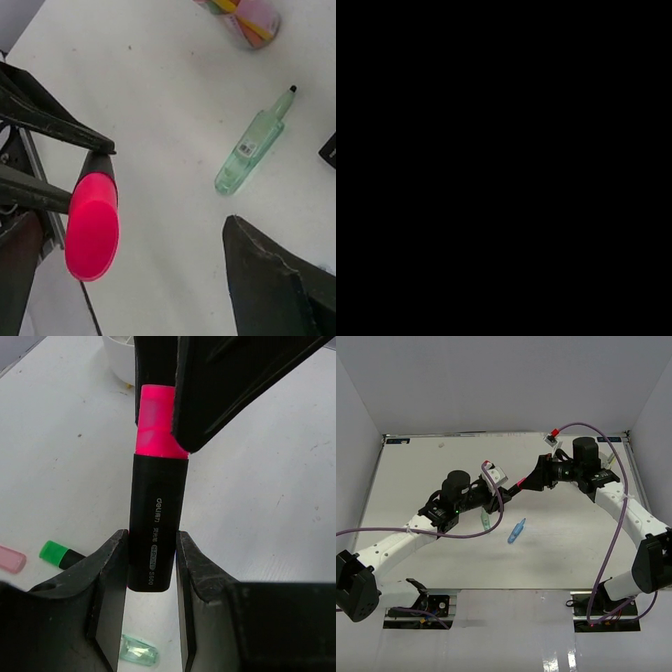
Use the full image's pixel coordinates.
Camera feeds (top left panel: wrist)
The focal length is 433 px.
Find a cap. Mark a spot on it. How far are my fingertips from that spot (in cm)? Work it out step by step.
Where the fingertips would meet: at (132, 221), depth ≈ 14.9 cm
Cap: at (93, 228), depth ≈ 12.6 cm
Ahead = object depth - fingertip depth = 12.6 - 14.9 = -2.3 cm
Right of the fingertips ≈ -1.0 cm
Down from the fingertips ≈ -0.1 cm
Distance = √(ahead² + right² + down²) = √((-2.3)² + (-1.0)² + (-0.1)²) = 2.5 cm
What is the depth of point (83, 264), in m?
0.128
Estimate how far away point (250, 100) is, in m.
0.412
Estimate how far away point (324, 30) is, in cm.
37.7
